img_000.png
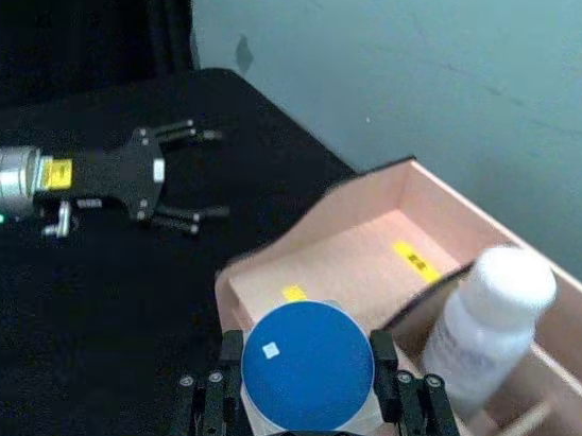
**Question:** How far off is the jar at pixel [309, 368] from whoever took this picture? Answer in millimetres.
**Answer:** 158 millimeters.

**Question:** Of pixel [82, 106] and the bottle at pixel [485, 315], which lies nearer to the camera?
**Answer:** The bottle at pixel [485, 315].

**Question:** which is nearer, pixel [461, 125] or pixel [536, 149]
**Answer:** Pixel [536, 149].

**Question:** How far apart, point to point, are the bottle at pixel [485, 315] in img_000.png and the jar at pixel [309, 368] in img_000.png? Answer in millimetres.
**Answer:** 94 millimeters.

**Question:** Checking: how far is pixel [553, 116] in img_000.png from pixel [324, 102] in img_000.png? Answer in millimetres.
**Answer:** 322 millimeters.

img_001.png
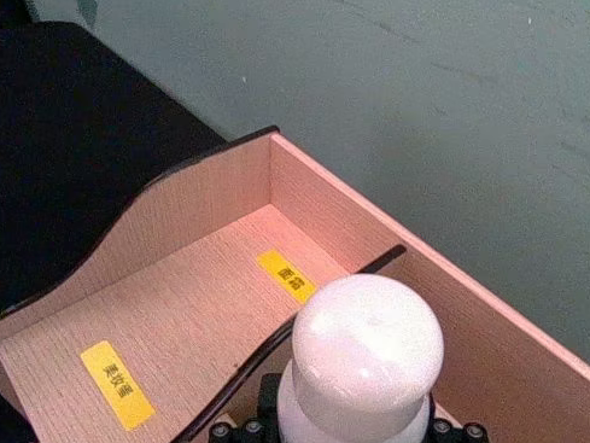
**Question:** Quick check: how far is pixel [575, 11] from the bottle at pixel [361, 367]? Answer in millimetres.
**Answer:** 205 millimeters.

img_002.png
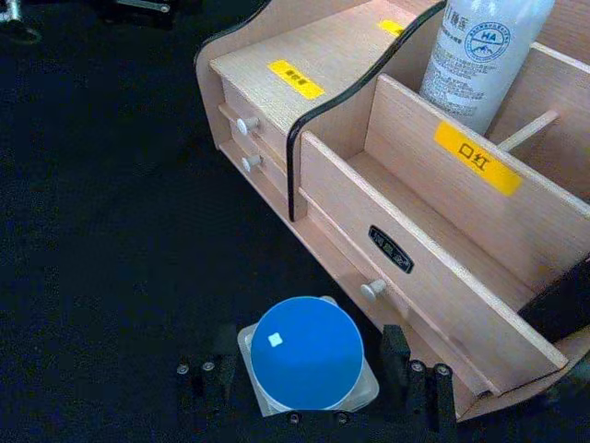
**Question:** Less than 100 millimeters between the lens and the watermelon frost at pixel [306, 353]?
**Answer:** No.

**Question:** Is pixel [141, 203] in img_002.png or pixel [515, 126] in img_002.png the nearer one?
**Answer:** Pixel [515, 126] in img_002.png.

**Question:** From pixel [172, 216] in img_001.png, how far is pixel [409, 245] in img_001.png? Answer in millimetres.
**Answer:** 130 millimeters.

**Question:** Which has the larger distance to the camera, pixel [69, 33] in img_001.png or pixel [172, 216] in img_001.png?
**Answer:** Pixel [69, 33] in img_001.png.

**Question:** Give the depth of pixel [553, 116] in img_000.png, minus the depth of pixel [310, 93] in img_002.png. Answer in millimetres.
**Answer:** 91 millimeters.

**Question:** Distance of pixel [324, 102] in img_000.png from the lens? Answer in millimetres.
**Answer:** 595 millimeters.

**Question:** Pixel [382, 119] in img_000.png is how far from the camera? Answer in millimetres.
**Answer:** 504 millimeters.

